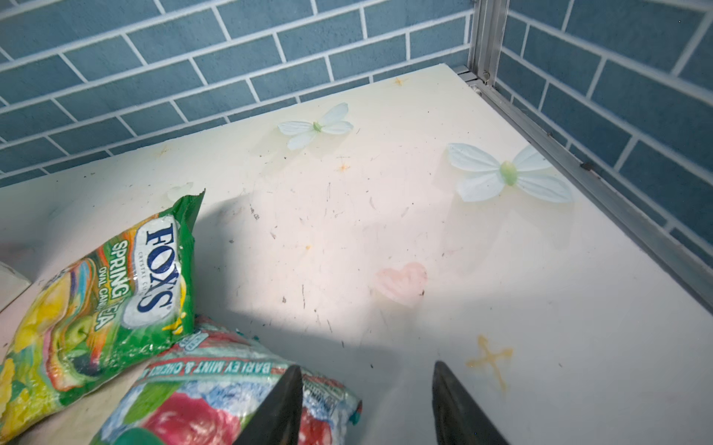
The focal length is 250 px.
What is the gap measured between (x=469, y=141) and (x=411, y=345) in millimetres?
208

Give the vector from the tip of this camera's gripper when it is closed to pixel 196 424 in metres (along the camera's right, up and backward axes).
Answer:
(-0.073, -0.030, -0.017)

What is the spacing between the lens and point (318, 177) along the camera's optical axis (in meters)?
0.274

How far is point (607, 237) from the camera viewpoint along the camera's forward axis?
6.76 inches

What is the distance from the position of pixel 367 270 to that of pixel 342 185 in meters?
0.101

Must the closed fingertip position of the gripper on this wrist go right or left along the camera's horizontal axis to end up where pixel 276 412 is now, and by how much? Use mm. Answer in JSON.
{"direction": "left", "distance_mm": 23}

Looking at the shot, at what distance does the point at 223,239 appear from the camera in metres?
0.241

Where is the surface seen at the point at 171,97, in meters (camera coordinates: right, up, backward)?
(-0.300, 0.198, -0.393)

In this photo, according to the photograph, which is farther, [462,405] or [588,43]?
[588,43]

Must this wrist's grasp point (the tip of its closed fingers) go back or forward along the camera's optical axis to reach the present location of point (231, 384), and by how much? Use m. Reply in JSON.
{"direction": "forward", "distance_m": 0.027}

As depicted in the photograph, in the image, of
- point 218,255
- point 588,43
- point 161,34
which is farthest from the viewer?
point 161,34

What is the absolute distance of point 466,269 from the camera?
176 millimetres

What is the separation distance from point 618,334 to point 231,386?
20.5 cm

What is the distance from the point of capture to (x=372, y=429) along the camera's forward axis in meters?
0.130

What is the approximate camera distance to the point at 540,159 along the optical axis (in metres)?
0.231

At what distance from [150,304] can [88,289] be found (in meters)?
0.059

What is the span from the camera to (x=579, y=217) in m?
0.186

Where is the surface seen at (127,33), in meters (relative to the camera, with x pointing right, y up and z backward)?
(-0.312, 0.248, -0.334)

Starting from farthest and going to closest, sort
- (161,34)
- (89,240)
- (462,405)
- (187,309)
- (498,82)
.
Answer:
(498,82), (161,34), (89,240), (187,309), (462,405)

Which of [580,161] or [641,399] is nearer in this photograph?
[641,399]

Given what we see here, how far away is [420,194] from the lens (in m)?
0.228

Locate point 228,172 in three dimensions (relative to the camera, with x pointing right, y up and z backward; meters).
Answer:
(-0.168, 0.070, -0.316)

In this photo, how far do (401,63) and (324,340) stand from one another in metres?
0.405

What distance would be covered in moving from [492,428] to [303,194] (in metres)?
0.233

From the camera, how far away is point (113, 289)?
18.1cm

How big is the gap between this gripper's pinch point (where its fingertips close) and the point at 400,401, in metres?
0.058
